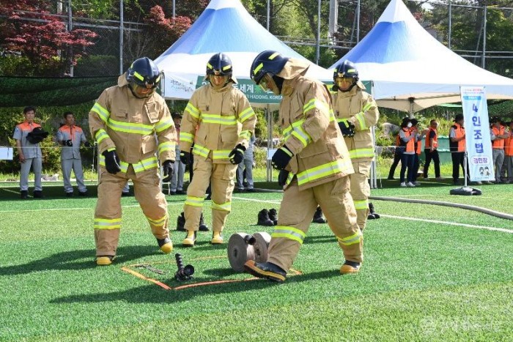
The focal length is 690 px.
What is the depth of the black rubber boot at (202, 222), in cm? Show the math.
Edges: (203, 213), (201, 231)
Physical span ≈ 24.5 cm
Span in pixels = √((203 − 201)² + (231 − 213)²) = 18 px
Depth = focal length × physical span ÷ span in pixels = 690 × 24.5 ÷ 18 = 939.2 cm
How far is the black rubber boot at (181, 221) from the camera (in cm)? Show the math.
Edges: (181, 212), (181, 231)
Physical span ≈ 25.9 cm
Span in pixels = 231 − 212 = 19 px
Depth = focal length × physical span ÷ span in pixels = 690 × 25.9 ÷ 19 = 940.6 cm
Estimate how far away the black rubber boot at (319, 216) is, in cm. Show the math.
Edges: (319, 206), (319, 223)
Physical span ≈ 24.9 cm
Span in pixels = 223 − 206 = 17 px
Depth = focal length × physical span ÷ span in pixels = 690 × 24.9 ÷ 17 = 1010.6 cm
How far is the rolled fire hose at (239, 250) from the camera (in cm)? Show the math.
Edges: (241, 232), (241, 272)
Physical span ≈ 35.9 cm
Span in pixels = 272 − 232 = 40 px
Depth = focal length × physical span ÷ span in pixels = 690 × 35.9 ÷ 40 = 619.3 cm
